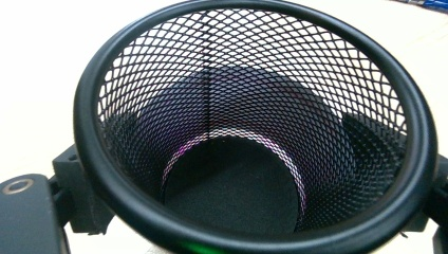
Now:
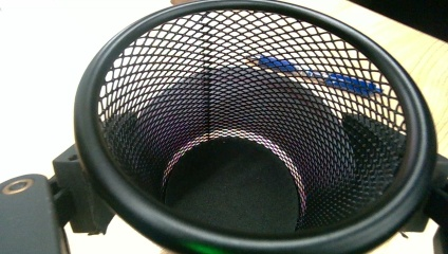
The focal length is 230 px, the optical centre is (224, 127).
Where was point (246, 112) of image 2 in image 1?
moved
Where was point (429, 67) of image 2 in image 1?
out of view
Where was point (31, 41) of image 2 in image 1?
out of view
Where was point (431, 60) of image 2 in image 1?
out of view
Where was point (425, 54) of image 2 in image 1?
out of view
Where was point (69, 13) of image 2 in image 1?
out of view
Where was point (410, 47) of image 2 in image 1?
out of view
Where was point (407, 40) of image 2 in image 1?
out of view
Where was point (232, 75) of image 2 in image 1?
moved
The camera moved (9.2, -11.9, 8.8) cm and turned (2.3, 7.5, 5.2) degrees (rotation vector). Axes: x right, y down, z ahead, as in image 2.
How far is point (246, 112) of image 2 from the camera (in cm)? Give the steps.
Match in image 1: it moved, so can't triangulate
Depth by eye ≈ 15.5 cm
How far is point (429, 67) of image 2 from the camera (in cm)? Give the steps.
Match in image 1: out of view, so can't triangulate
Depth by eye ≈ 28.4 cm
